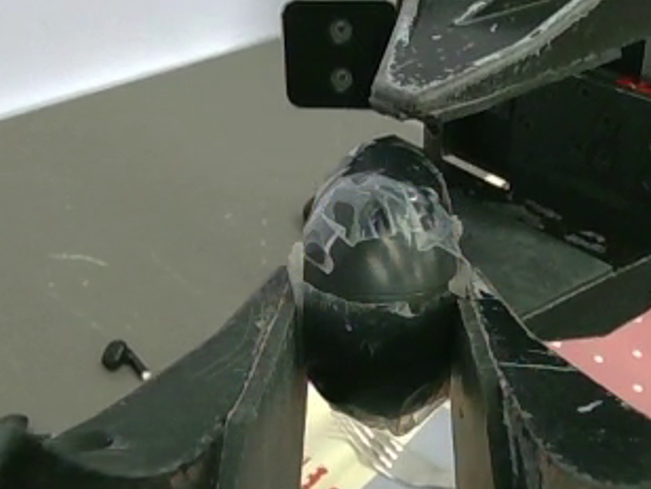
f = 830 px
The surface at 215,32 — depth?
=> 92.0 cm
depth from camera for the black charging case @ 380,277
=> 11.5 cm
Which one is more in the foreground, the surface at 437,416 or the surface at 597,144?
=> The surface at 597,144
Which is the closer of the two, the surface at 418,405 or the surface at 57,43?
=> The surface at 418,405
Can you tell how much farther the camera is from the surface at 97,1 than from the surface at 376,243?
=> 66.3 cm
